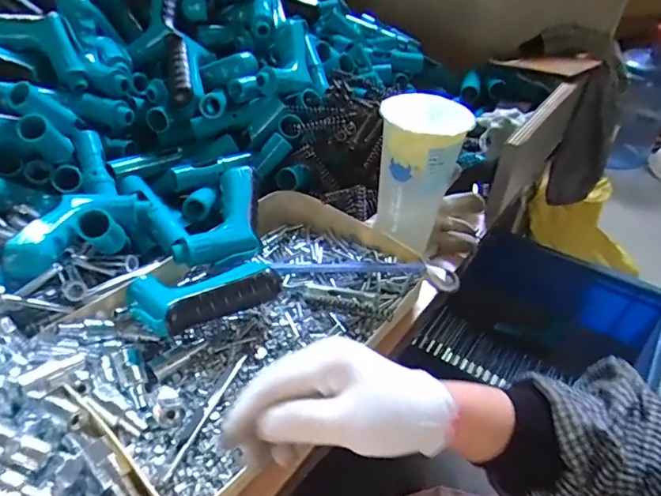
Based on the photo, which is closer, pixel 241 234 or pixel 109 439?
pixel 109 439

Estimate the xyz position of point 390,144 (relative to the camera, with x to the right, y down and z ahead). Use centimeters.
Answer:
(5.7, -9.9, 46.4)

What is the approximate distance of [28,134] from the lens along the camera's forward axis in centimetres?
48.3

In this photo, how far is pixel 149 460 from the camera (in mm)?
346

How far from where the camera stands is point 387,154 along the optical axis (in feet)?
1.572

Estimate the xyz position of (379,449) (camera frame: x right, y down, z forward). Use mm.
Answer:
(29, 121, 289)

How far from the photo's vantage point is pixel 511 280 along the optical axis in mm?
890

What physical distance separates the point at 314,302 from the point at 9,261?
268 mm

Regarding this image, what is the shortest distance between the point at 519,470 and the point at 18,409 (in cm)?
35.7

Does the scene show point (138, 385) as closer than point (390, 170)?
Yes

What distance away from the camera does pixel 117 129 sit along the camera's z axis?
1.920 feet

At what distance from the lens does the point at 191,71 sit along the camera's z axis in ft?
1.971

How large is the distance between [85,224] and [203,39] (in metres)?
0.358

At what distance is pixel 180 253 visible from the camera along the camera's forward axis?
47.3cm

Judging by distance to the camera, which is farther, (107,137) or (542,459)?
(107,137)

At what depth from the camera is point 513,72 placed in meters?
0.815

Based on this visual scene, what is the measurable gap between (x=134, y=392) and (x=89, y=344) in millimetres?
73

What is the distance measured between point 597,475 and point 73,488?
1.157 ft

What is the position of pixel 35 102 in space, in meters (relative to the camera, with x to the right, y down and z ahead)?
(-0.302, -0.150, 0.495)

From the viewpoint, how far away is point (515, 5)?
0.856m

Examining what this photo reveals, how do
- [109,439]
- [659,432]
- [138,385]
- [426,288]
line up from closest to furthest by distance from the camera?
[659,432] < [109,439] < [138,385] < [426,288]

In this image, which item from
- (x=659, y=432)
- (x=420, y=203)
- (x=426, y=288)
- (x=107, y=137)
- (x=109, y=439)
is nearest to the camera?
(x=659, y=432)

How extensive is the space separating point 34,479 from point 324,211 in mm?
361
